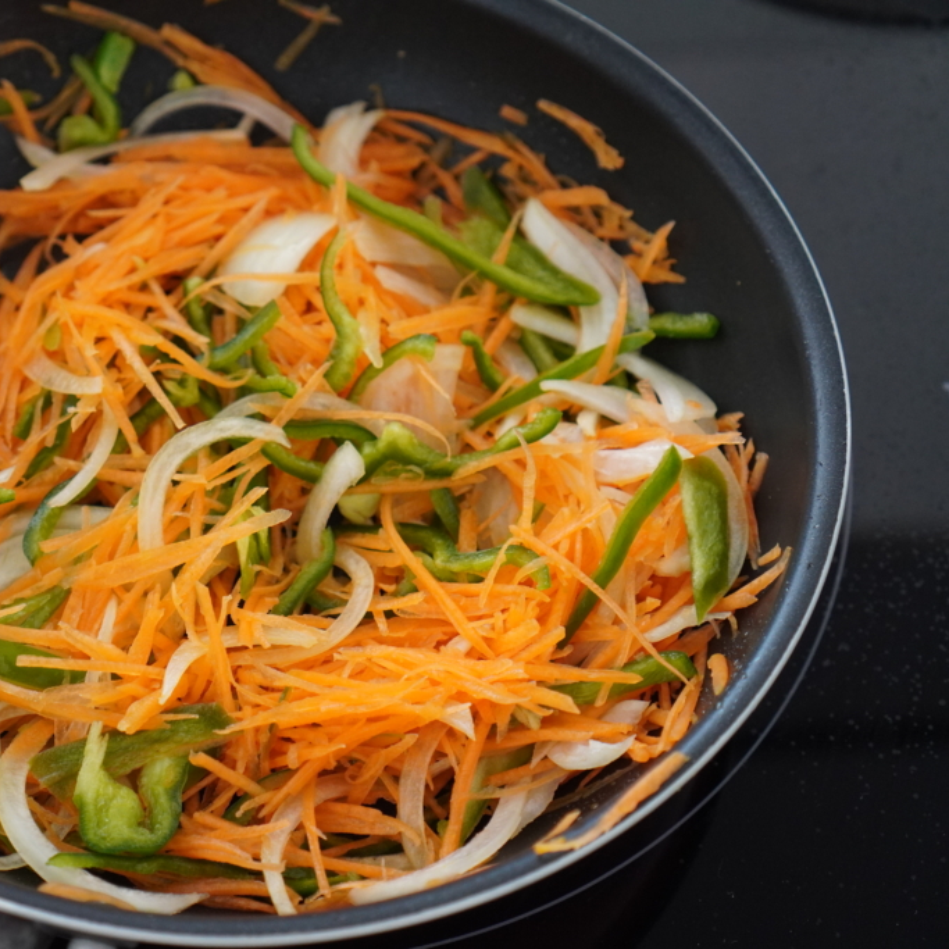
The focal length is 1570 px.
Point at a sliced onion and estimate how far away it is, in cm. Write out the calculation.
Pixel: (95, 153)
Endpoints: (18, 181), (241, 132)
Size in pixels = √((241 - 18)² + (181 - 132)²) = 228 px
Physical size ≈ 5.6 cm
Depth = focal length × physical size / size in pixels = 1570 × 5.6 / 228 = 38.6 cm
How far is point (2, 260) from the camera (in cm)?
39.7
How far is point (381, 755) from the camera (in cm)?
31.8
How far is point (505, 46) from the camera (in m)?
0.366
